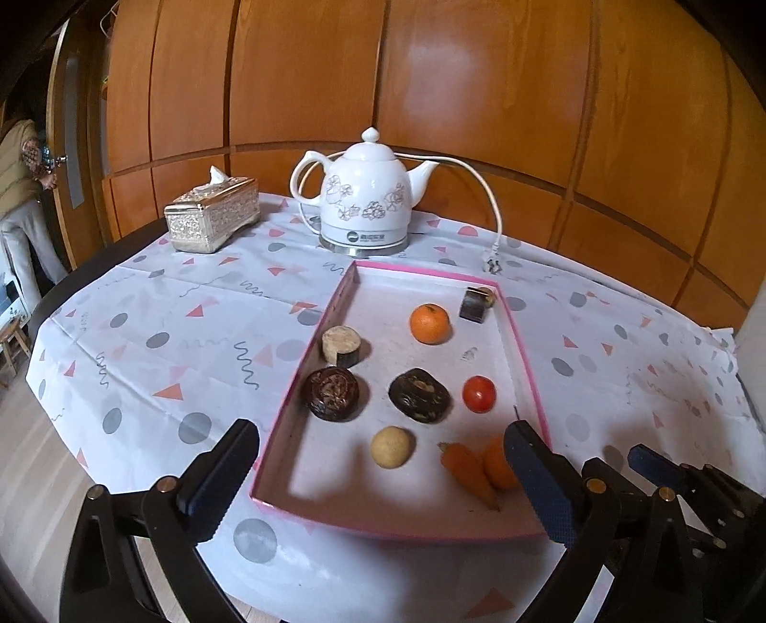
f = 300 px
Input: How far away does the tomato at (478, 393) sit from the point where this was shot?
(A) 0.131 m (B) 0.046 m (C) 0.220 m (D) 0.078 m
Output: C
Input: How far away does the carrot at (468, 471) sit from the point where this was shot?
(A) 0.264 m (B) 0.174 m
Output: B
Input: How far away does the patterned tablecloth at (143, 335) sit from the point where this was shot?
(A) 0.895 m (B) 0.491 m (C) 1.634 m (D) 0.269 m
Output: D
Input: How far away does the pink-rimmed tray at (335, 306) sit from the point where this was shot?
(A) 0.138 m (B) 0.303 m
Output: B
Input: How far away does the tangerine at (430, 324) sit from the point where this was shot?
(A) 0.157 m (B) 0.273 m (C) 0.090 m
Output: B
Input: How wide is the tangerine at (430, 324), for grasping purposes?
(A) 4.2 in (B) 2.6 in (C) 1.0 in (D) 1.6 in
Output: D
